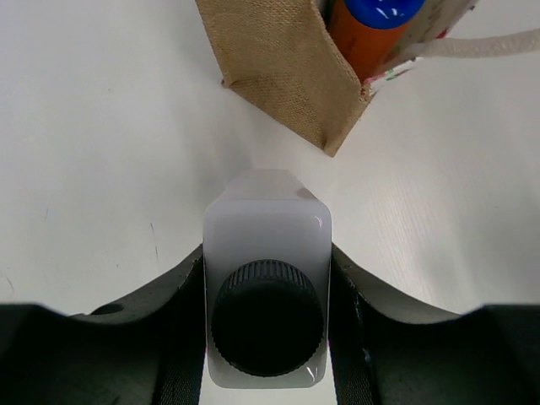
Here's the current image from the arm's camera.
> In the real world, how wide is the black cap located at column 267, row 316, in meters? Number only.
0.033
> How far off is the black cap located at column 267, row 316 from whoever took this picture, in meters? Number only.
0.098
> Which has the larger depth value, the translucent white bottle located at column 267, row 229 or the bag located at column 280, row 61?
bag
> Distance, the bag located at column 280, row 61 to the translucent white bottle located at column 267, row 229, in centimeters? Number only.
18.8
